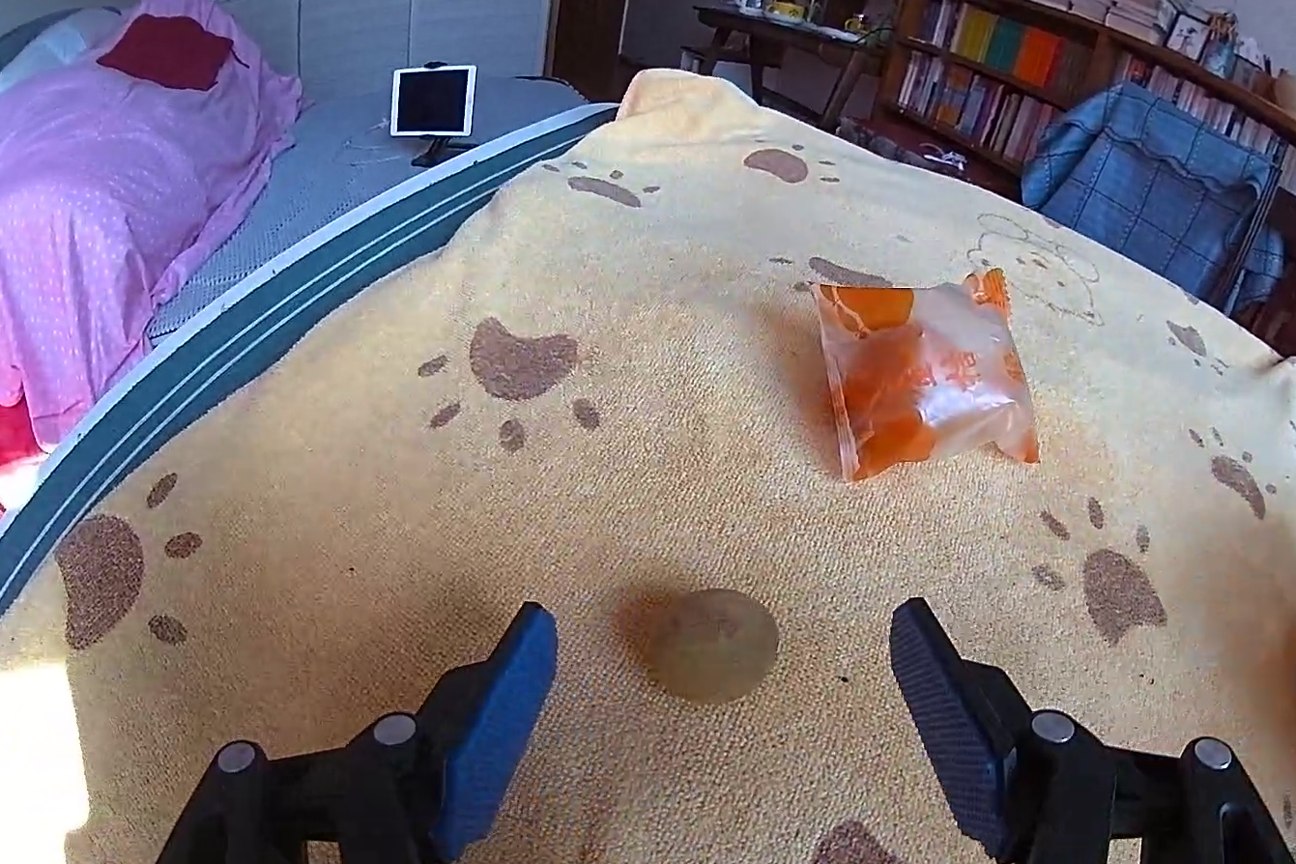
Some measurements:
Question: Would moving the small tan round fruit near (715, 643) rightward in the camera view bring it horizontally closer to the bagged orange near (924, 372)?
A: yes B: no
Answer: A

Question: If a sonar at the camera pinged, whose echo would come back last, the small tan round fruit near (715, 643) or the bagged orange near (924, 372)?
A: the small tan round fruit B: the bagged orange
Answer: B

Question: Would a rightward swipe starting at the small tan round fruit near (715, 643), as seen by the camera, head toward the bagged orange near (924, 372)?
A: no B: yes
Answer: B

